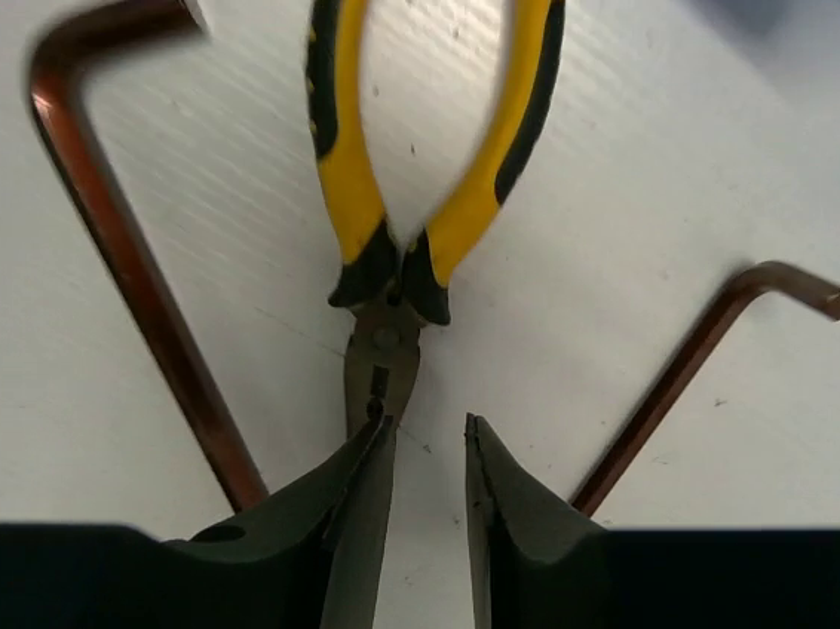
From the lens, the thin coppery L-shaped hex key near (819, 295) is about 13.9 cm away.
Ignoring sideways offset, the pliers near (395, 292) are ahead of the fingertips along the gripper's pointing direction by 3.4 cm.
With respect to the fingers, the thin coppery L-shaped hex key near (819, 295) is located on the right.
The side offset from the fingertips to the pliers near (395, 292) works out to 1.0 cm to the left.
